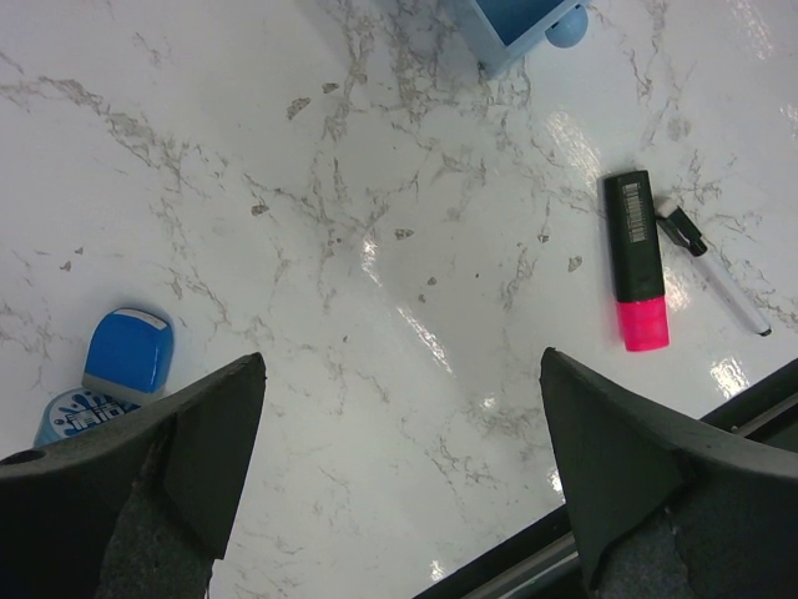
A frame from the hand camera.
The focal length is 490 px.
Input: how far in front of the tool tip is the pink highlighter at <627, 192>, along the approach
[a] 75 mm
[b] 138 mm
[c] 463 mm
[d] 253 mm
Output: [b] 138 mm
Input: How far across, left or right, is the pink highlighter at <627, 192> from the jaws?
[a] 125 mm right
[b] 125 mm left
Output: [a] 125 mm right
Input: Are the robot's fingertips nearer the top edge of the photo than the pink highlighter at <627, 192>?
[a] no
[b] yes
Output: [a] no
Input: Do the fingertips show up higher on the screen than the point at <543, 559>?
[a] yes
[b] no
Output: [a] yes
